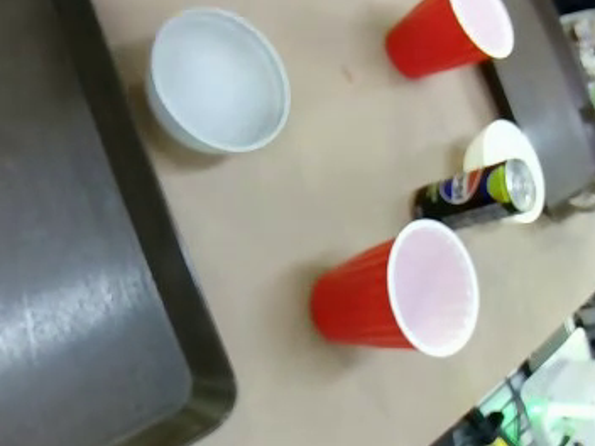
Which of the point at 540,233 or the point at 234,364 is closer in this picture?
the point at 234,364

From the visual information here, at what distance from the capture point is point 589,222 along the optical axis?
0.844m

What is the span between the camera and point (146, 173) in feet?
1.378

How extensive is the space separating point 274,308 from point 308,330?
35mm

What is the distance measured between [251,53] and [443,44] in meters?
0.208

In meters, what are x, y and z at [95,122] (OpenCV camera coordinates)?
(-0.146, -0.075, 0.427)

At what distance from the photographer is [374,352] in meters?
0.538

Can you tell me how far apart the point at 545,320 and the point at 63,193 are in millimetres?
585

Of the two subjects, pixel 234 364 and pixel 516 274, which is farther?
pixel 516 274

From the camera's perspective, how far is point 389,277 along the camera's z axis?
0.429 meters

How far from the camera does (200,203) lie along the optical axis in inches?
18.84

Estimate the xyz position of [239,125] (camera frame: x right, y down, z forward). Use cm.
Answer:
(-4.6, -7.8, 48.3)

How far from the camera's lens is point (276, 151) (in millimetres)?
531

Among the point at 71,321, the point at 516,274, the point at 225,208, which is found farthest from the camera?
the point at 516,274

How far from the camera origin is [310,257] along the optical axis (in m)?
0.524

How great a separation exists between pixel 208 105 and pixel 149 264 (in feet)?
0.451

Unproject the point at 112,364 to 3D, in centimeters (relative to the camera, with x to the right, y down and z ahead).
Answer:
(-12.7, 9.6, 40.1)

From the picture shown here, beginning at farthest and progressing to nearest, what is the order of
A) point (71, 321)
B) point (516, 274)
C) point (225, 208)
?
1. point (516, 274)
2. point (225, 208)
3. point (71, 321)

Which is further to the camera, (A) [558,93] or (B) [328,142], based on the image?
(A) [558,93]

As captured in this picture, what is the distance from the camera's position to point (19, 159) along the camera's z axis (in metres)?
0.383

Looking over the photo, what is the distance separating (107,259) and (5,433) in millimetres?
140

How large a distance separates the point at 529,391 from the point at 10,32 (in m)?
0.844

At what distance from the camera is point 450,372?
0.595 m
